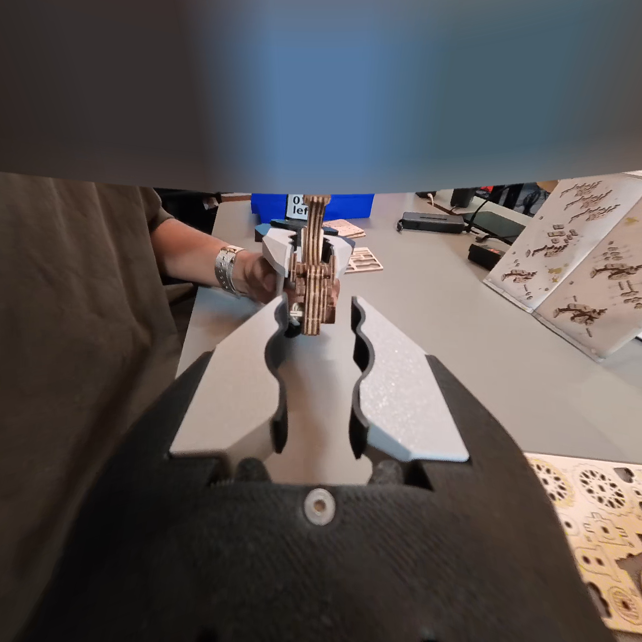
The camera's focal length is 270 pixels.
What's nearer the camera in this picture, the spot at (156, 402) or the spot at (617, 258)? Format: JSON
Answer:
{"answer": "spot at (156, 402)"}
Tell me how far into the scene the spot at (99, 415) sits, measured from the camera. Report lengths in inches. Format: JSON
Answer:
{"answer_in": 7.8}
Depth to the spot at (373, 279), please. Report lengths in inches. Format: JSON
Answer:
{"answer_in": 17.0}
Tell me the distance from the viewpoint to the spot at (145, 539). Report lengths in inches. Format: JSON
Answer:
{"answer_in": 1.8}
What's the depth of the spot at (171, 419) in this frame, in inches? Format: JSON
Answer:
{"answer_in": 2.7}
Please report the distance between the lens and the spot at (405, 379). Report lengths in inches. Format: JSON
Answer:
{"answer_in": 3.2}
